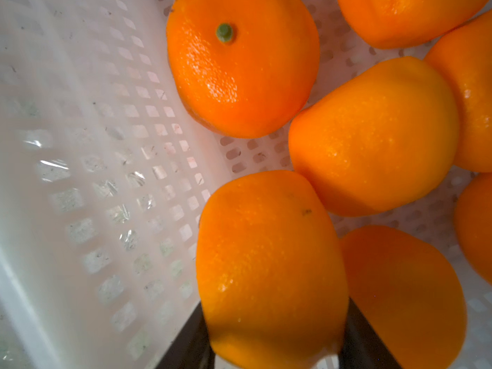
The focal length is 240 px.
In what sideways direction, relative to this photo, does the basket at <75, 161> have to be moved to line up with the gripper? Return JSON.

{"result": "right"}

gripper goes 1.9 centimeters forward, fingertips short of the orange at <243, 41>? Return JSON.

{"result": true}

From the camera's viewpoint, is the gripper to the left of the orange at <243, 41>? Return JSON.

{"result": false}

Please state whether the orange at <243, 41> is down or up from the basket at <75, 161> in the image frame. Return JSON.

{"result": "up"}

